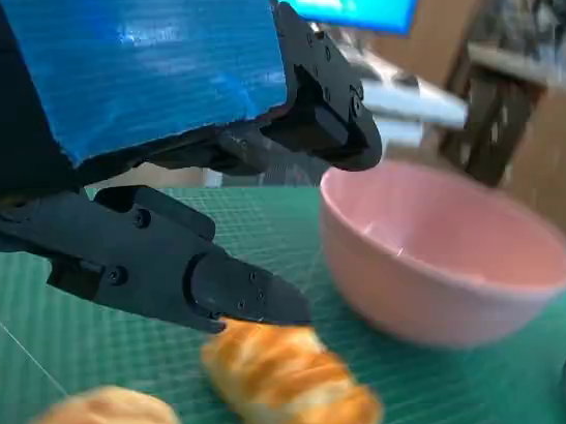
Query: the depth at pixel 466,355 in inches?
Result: About 12.5 in.
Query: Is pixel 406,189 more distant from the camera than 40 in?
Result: No.
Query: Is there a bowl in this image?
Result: Yes.
